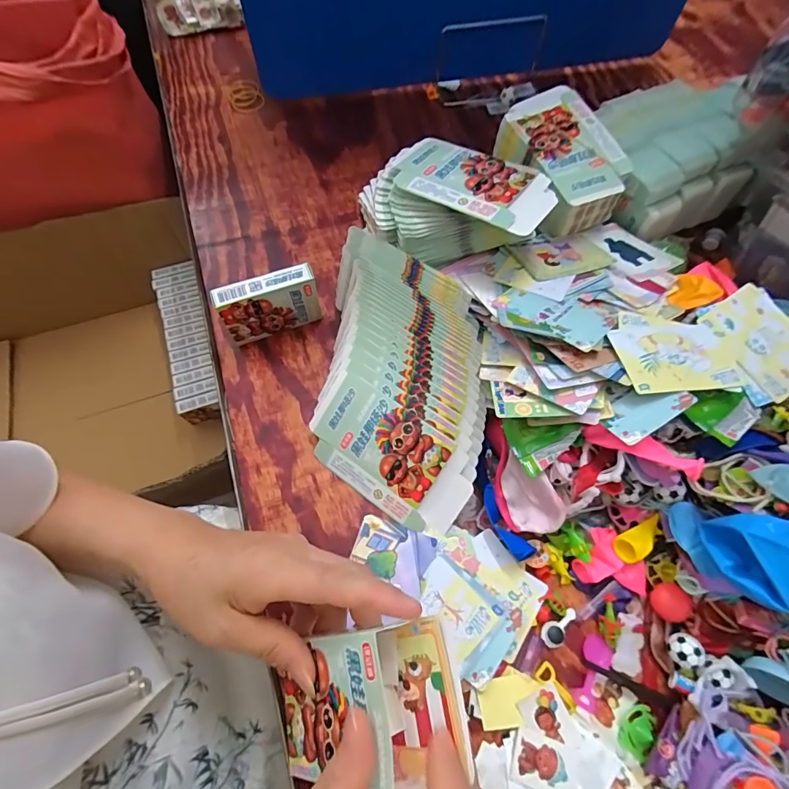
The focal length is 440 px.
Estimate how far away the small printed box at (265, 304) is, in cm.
42.4
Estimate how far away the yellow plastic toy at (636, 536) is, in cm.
34.2
